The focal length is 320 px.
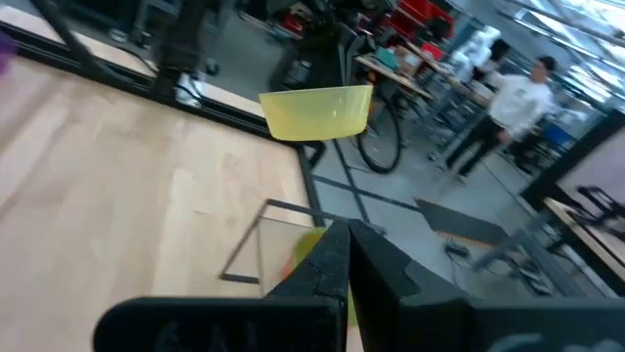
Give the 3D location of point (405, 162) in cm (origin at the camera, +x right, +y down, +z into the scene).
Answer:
(106.1, -17.5, 363.7)

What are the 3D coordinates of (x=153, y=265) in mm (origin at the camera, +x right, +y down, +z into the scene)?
(-233, 127, 457)

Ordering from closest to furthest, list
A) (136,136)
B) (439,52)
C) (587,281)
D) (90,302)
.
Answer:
(90,302) < (136,136) < (587,281) < (439,52)

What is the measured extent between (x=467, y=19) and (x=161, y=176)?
17.870ft

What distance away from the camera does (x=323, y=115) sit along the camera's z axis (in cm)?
26.9

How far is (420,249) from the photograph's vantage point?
2463mm

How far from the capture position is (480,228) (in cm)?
332.9

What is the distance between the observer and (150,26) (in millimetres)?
2723

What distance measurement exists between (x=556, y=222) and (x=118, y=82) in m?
2.754

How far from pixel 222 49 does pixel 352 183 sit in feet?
6.421

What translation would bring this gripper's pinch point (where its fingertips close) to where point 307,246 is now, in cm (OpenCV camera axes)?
(-1.8, 6.1, 25.5)

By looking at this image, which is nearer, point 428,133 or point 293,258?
point 293,258

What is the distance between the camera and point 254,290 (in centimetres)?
51.3

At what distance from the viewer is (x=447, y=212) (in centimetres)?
320.0

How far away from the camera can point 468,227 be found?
10.424 feet

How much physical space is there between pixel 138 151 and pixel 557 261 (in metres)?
2.857

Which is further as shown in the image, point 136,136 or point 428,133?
point 428,133

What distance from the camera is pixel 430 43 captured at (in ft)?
13.020

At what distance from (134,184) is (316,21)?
16.16 inches

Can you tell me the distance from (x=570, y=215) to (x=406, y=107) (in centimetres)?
240.3

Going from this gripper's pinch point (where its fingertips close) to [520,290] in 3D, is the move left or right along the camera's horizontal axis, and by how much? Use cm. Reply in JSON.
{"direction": "right", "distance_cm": 168.4}

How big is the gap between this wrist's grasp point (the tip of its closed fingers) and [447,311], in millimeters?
69

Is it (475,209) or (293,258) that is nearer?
(293,258)

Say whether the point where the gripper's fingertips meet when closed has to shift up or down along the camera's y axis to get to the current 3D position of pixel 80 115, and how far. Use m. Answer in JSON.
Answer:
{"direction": "up", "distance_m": 0.135}

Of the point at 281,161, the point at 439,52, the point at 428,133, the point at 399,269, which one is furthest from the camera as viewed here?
the point at 428,133

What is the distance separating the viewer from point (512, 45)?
5009 millimetres

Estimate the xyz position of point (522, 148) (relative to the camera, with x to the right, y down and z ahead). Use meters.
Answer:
(3.640, -0.519, 5.445)
